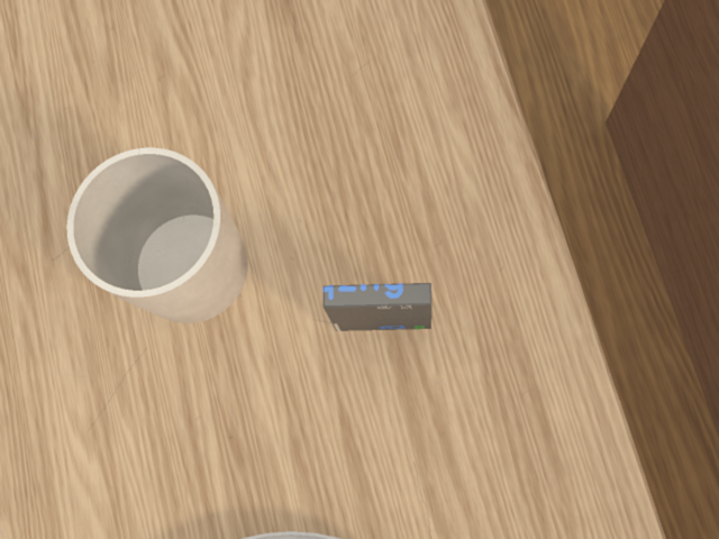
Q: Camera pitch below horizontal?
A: 75°
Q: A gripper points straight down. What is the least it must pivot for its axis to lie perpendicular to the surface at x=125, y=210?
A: 87°
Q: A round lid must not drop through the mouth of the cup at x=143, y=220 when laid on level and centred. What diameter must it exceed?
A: 0.065 metres
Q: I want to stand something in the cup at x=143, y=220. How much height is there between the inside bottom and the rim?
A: 0.081 metres
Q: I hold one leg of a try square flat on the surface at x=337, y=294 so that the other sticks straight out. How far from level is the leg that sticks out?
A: 90°
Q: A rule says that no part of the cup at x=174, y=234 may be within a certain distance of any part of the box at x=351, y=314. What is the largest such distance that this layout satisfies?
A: 0.049 metres
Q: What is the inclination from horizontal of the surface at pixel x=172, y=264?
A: 0°
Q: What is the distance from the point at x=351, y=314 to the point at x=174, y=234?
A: 0.121 metres
